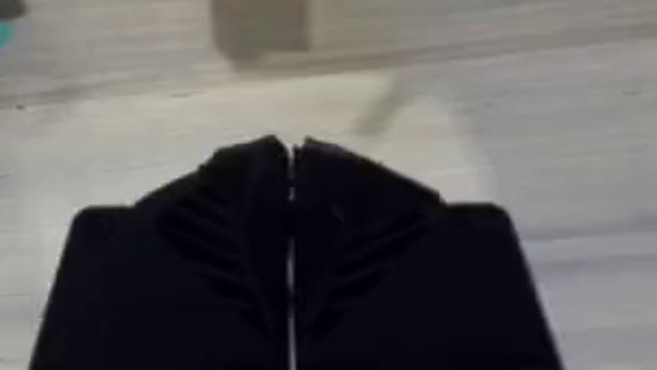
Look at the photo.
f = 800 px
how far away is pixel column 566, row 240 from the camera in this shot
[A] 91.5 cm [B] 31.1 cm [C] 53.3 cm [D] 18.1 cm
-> B
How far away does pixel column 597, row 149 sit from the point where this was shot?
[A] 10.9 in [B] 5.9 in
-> A
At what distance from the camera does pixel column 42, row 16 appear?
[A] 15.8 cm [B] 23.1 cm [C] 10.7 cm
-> B
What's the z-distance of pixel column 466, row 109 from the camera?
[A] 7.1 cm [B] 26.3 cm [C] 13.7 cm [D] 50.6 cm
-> B
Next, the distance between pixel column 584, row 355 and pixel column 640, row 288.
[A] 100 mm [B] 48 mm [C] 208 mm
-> B
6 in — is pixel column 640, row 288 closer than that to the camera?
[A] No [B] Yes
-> A
